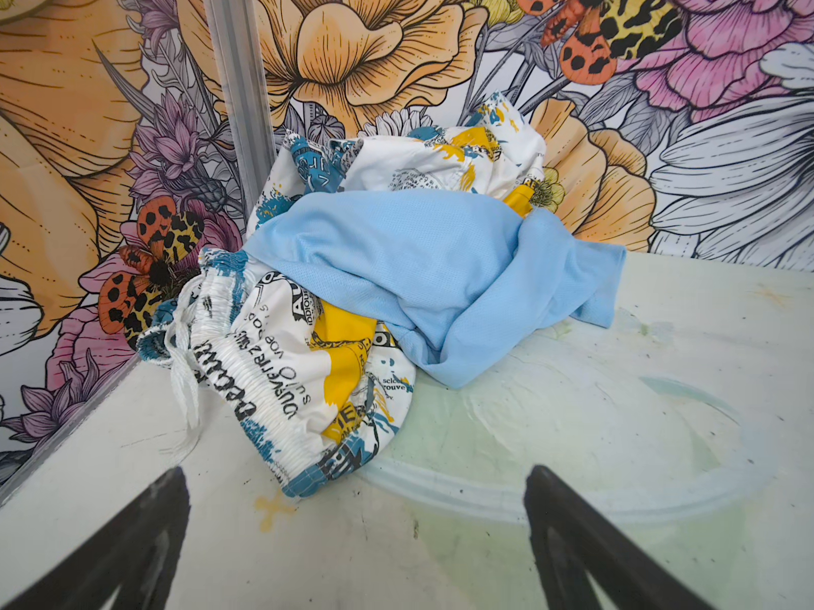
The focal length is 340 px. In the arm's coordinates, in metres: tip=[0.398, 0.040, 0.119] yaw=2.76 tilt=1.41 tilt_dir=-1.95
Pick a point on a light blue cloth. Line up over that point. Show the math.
Light blue cloth: pixel (410, 265)
Going straight down, the gripper lands: below the image
Offset right in the image ≈ 0.038 m
Offset up in the image ≈ 0.160 m
Image right, in the arm's axes = (cos(yaw), sin(yaw)) = (cos(2.76), sin(2.76)) = (-0.928, 0.372)
Image up, in the arm's axes = (-sin(yaw), cos(yaw)) = (-0.372, -0.928)
Move = offset right × image right + offset up × image up = 0.038 × (-0.928, 0.372) + 0.160 × (-0.372, -0.928) = (-0.095, -0.134) m
Target = tip + move = (0.398, 0.040) + (-0.095, -0.134) = (0.303, -0.094) m
Length of the move = √((-0.095)² + (-0.134)²) = 0.164 m
Lined up before the move (within 0.02 m)? 0.164 ≥ 0.02, so no
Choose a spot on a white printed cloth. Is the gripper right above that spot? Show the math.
White printed cloth: pixel (284, 370)
Going straight down, the gripper lands: below the image
Offset right in the image ≈ -0.040 m
Offset up in the image ≈ 0.083 m
Image right, in the arm's axes = (cos(yaw), sin(yaw)) = (cos(2.76), sin(2.76)) = (-0.928, 0.372)
Image up, in the arm's axes = (-sin(yaw), cos(yaw)) = (-0.372, -0.928)
Move = offset right × image right + offset up × image up = -0.040 × (-0.928, 0.372) + 0.083 × (-0.372, -0.928) = (0.006, -0.092) m
Target = tip + move = (0.398, 0.040) + (0.006, -0.092) = (0.404, -0.052) m
Length of the move = √(0.006² + (-0.092)²) = 0.092 m
Lined up (within 0.02 m)? 0.092 ≥ 0.02, so no
